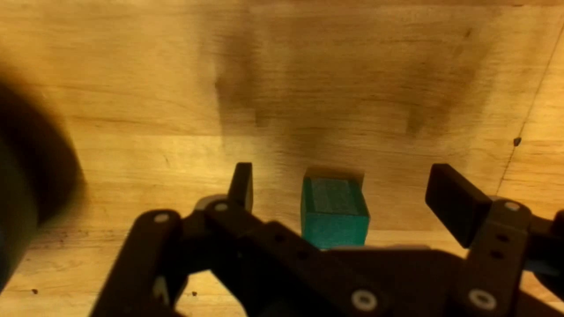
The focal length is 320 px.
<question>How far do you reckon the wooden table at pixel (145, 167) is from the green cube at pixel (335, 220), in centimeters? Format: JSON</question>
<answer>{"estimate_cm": 13.5}</answer>
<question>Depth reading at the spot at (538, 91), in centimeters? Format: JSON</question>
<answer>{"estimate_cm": 19.6}</answer>
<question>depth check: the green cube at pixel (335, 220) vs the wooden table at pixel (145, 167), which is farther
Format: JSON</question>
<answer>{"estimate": "wooden table"}</answer>
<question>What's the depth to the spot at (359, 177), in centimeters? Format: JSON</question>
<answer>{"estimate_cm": 22.4}</answer>
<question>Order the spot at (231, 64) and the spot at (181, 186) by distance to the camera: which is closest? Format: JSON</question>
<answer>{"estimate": "spot at (231, 64)"}</answer>
